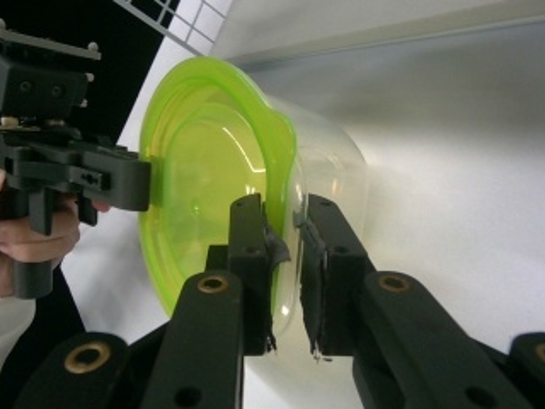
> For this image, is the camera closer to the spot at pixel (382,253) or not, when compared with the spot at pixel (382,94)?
yes
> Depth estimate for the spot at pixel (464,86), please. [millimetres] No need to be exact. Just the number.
150
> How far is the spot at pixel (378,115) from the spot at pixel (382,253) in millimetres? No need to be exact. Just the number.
66
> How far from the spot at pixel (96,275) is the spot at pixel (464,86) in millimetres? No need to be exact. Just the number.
359
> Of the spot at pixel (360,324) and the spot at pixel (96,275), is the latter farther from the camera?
yes
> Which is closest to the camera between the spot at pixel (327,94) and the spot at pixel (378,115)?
spot at pixel (378,115)
